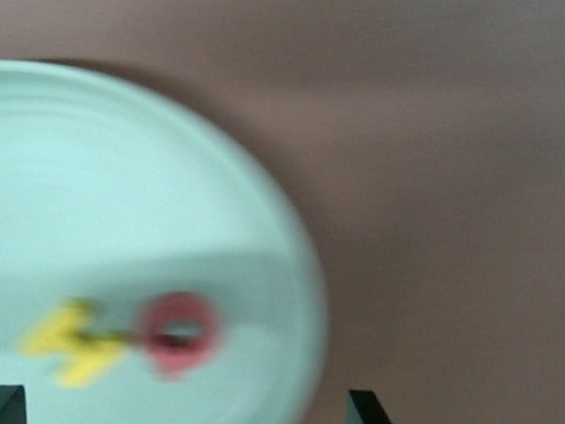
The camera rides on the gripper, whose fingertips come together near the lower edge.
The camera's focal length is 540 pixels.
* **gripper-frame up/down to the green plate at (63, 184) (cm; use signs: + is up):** +7
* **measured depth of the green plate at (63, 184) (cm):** 20
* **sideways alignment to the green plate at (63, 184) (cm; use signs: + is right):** -5
